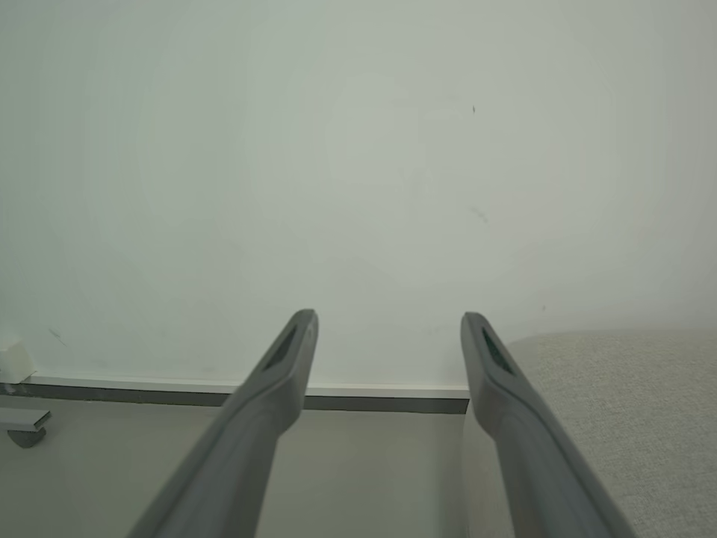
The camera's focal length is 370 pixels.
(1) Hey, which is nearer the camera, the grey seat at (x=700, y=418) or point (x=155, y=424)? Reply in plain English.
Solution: Looks like the grey seat at (x=700, y=418).
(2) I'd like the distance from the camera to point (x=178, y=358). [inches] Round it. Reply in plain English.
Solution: About 32 inches.
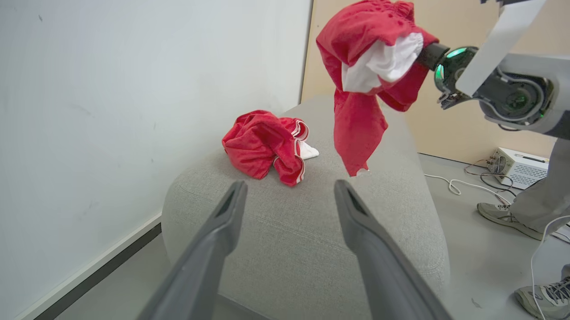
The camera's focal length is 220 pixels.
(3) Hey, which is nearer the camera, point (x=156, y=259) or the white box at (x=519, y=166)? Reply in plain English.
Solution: Looks like point (x=156, y=259).
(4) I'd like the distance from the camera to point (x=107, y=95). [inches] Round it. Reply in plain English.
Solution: About 18 inches.
